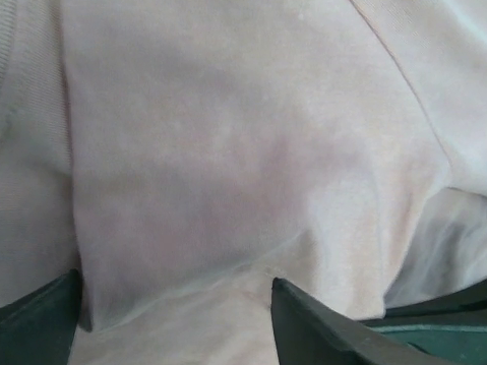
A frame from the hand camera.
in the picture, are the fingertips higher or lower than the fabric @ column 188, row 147 lower
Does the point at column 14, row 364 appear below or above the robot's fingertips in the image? below
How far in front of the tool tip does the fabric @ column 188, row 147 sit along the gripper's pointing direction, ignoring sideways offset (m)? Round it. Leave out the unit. 0.04
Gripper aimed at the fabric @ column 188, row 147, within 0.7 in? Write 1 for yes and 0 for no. 0
